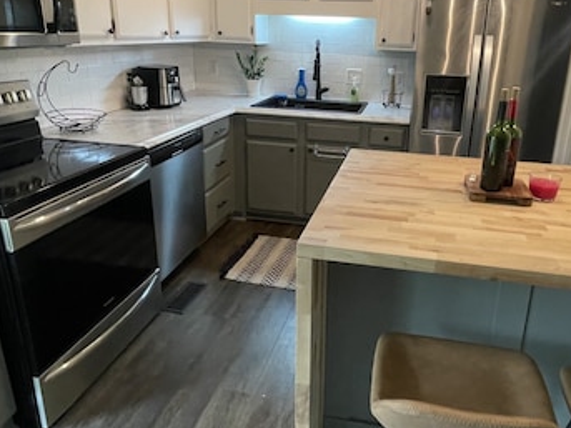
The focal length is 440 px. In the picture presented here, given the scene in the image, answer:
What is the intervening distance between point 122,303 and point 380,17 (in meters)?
2.49

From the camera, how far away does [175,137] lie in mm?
2484

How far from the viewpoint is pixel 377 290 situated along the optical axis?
1409mm

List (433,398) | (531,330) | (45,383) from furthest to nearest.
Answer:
1. (45,383)
2. (531,330)
3. (433,398)

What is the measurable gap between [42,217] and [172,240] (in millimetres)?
1039

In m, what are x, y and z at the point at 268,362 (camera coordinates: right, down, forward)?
(-0.06, 0.66, 2.12)

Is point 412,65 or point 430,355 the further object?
point 412,65

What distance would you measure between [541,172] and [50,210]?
1.86 m

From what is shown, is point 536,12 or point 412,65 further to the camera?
point 412,65

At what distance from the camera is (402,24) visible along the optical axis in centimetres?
300

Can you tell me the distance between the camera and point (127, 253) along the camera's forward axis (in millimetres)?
2165

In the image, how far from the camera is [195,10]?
319cm

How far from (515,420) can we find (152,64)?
3253mm

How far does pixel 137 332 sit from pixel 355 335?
1.25m

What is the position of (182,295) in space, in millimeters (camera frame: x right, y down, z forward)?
(-557, 437, 2630)

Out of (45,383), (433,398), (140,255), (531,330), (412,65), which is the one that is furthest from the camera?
(412,65)

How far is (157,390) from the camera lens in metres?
2.01

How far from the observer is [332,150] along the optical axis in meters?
3.09

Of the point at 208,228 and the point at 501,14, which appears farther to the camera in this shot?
the point at 208,228

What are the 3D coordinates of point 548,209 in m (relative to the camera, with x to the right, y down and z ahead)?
(0.86, -0.02, 1.33)

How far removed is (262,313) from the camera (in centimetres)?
245

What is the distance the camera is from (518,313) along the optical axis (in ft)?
4.26

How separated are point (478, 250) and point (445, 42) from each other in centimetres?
207
